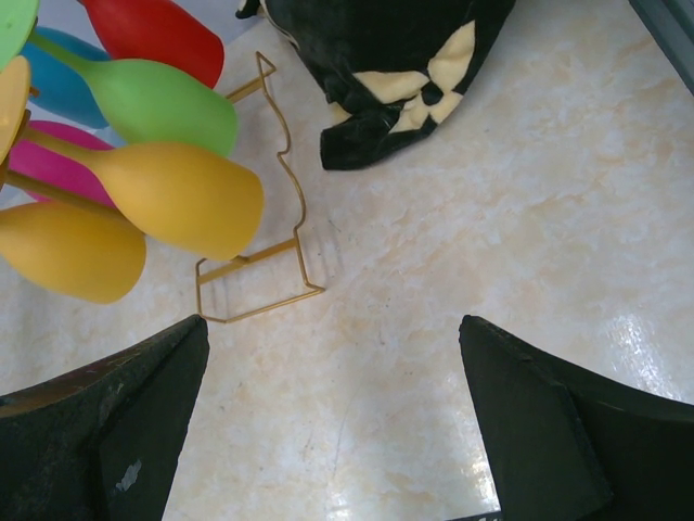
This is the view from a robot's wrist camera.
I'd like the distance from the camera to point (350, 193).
Approx. 51.7 cm.

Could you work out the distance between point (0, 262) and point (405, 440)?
Approx. 86.2 cm.

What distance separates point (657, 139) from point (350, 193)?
Approx. 31.2 cm.

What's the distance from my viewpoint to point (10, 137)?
Approx. 20.6 cm.

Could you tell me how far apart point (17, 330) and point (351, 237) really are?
Approx. 67.2 cm.

